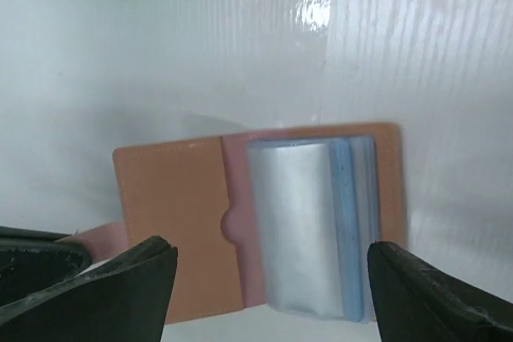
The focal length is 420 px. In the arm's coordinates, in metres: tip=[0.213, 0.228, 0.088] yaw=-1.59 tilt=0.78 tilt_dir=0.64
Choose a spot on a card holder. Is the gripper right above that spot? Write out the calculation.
Card holder: at (187, 192)
Where the gripper would land: (341, 201)
Error right in the picture ≈ -0.081 m
Error up in the picture ≈ -0.003 m
Picture right, in the arm's axes = (cos(yaw), sin(yaw)) = (cos(-1.59), sin(-1.59)) = (-0.019, -1.000)
Picture up, in the arm's axes = (-sin(yaw), cos(yaw)) = (1.000, -0.019)
Move = error right * picture right + error up * picture up = -0.081 * (-0.019, -1.000) + (-0.003) * (1.000, -0.019) = (-0.001, 0.081) m
Goal = tip + move = (0.213, 0.228) + (-0.001, 0.081) = (0.212, 0.309) m
Distance to move = sqrt((-0.001)^2 + 0.081^2) = 0.081 m
Lined up (within 0.02 m)? 0.081 >= 0.02, so no
